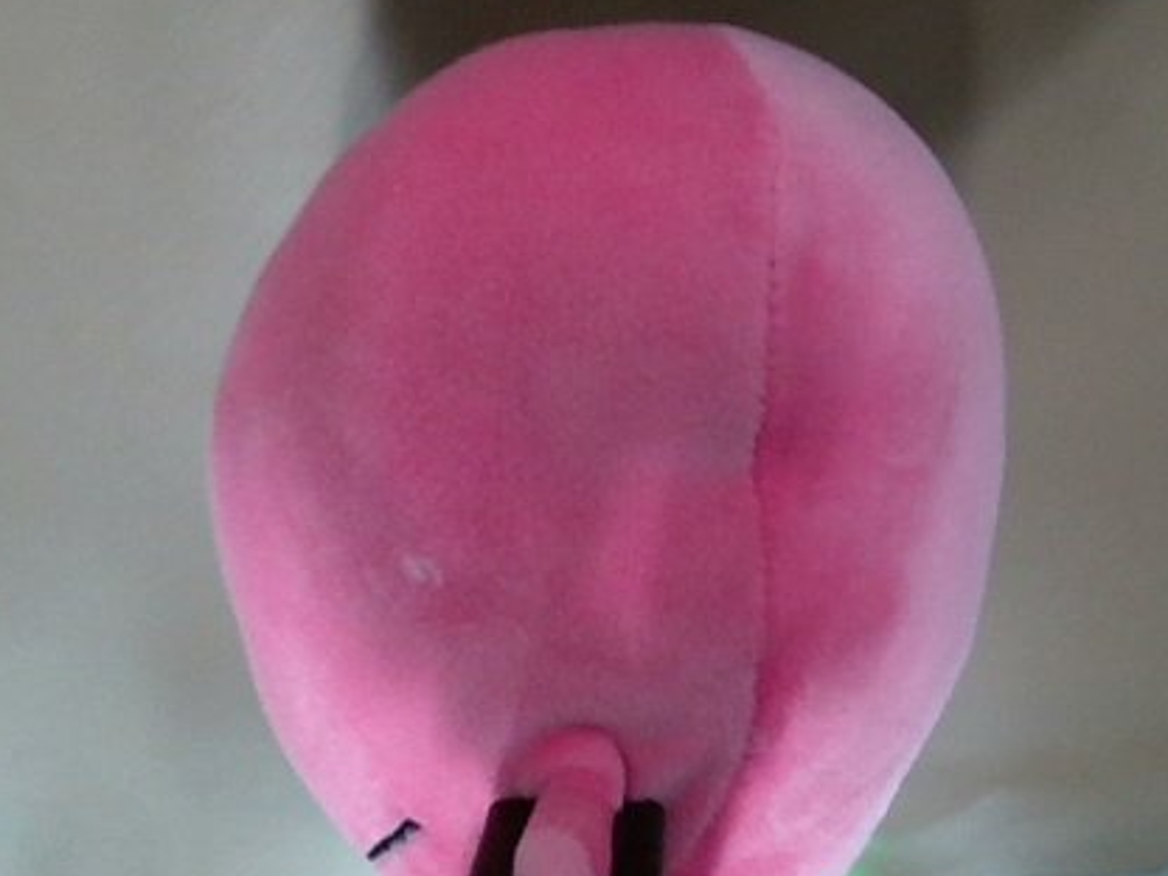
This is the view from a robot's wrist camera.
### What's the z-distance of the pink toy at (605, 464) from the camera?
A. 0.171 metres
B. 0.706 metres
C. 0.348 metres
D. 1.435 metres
A.

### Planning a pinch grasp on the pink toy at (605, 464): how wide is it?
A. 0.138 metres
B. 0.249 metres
A.

